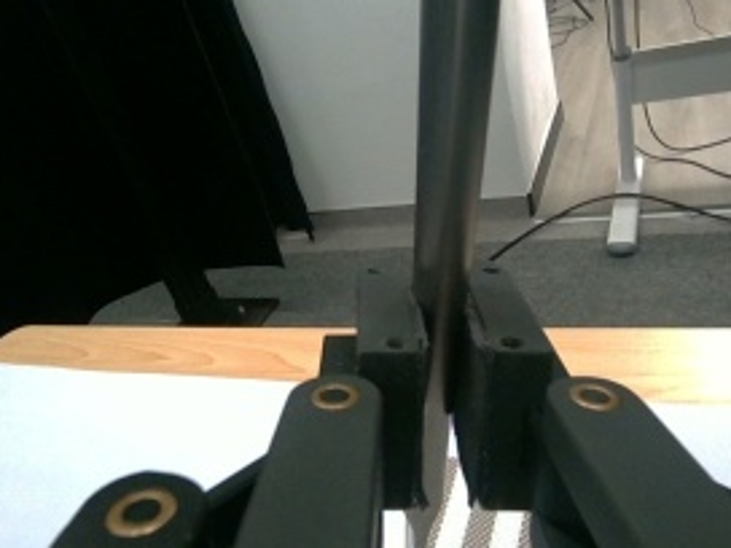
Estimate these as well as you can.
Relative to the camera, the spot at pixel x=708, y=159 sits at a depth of 5.7 feet.
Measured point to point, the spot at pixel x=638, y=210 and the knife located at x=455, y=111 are 5.4 feet apart.
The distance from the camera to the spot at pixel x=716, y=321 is 3.9 feet.
